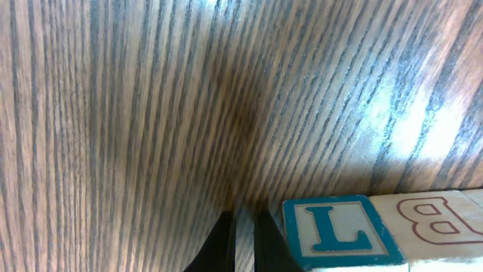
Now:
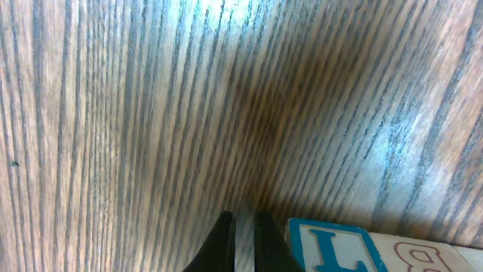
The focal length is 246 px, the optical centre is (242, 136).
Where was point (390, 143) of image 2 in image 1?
[397, 84]
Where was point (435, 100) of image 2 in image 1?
[452, 31]
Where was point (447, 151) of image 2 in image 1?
[460, 92]
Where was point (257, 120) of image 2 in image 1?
[248, 58]
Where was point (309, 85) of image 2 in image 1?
[308, 12]
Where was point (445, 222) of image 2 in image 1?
[450, 174]
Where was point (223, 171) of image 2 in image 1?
[209, 121]
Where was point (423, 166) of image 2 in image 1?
[432, 111]
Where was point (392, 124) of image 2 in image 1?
[401, 60]
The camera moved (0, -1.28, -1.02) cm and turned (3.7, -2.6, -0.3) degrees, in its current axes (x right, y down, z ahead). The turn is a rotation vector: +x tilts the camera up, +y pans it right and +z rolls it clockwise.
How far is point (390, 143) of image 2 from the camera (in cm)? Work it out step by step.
Match in image 1: (397, 84)
Lens distortion: small
With the camera's turn undone = (397, 84) rotated by (-3.7, 2.6, 0.3) degrees = (411, 100)
Parallax in y = 100 − 143 = -43 px
Pixels from centre = 100 − 136 = -36 px
Depth = (focal length × move down − pixels from centre × move ahead) / parallax = (246 × (-1.28) − (-36) × (-1.02)) / (-43) = (-314.88 − 36.72) / (-43) = -351.6 / (-43) = 8.2 cm
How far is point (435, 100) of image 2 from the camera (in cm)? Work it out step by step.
Match in image 1: (452, 31)
Lens distortion: small
With the camera's turn undone = (452, 31) rotated by (-3.7, 2.6, 0.3) degrees = (467, 47)
Parallax in y = 47 − 100 = -53 px
Pixels from centre = 47 − 136 = -89 px
Depth = (focal length × move down − pixels from centre × move ahead) / parallax = (246 × (-1.28) − (-89) × (-1.02)) / (-53) = (-314.88 − 90.78) / (-53) = -405.66 / (-53) = 7.7 cm
